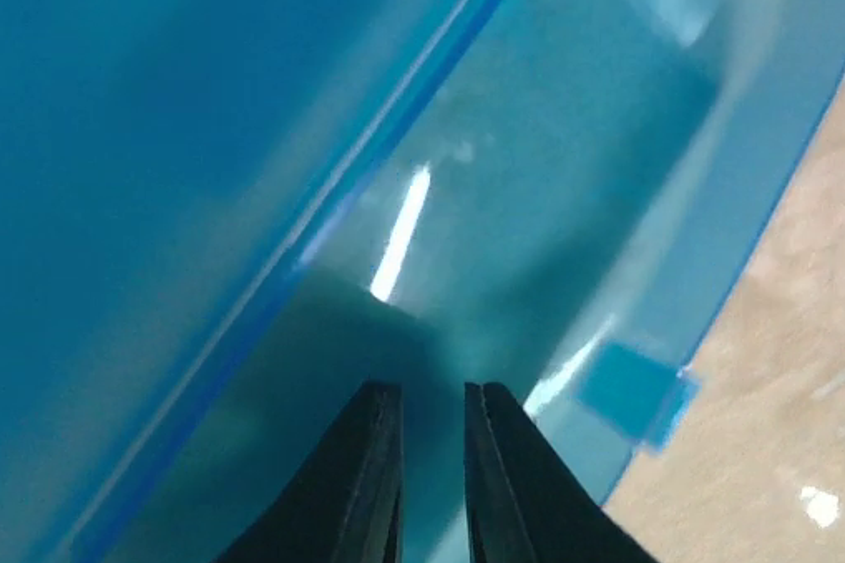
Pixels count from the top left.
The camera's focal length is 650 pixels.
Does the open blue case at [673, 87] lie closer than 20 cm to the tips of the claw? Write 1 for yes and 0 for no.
1
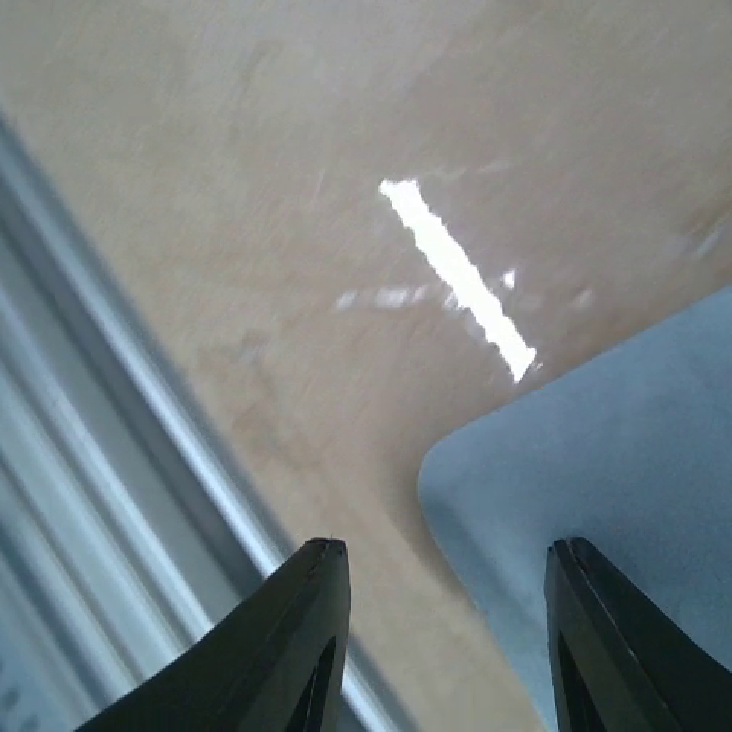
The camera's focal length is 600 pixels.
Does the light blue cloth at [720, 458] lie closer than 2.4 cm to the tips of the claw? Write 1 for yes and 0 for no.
0
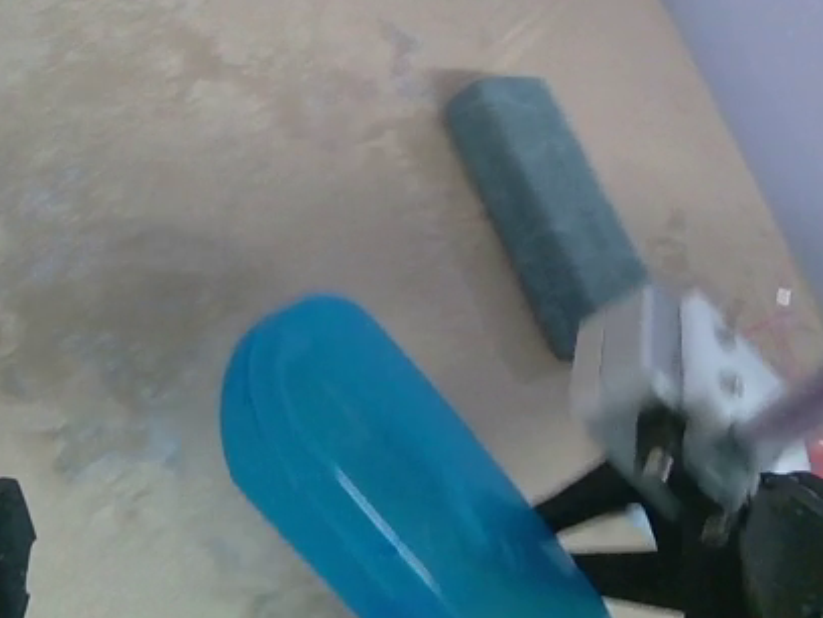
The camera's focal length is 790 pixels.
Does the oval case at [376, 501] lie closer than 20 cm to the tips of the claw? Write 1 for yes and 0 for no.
1
